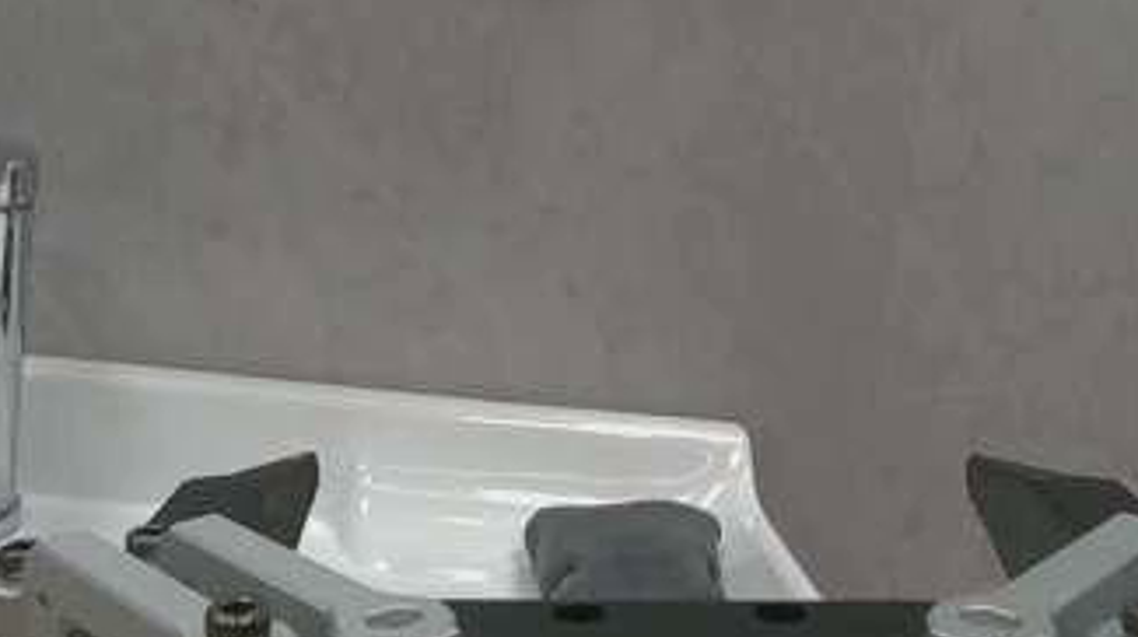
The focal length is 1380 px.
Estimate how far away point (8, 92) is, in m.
0.715
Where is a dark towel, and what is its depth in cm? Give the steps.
Position in the image: (628, 544)
Edges: (527, 555), (719, 549)
Size in the image = √((719 - 527)² + (555 - 549)²) = 192 px
Real size ≈ 9.3 cm
Distance = focal length · real size / size in the image = 1380 · 9.3 / 192 = 66.8 cm
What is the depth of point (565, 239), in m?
0.773
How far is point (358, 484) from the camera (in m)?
0.731
